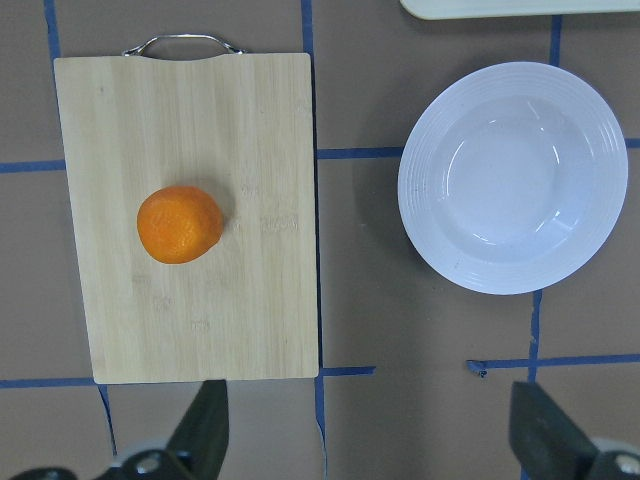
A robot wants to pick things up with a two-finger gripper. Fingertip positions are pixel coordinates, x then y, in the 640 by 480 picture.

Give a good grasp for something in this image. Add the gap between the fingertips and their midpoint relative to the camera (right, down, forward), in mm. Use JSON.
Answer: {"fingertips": [[152, 180], [207, 262]], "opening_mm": 90, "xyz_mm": [-131, -18, 429]}

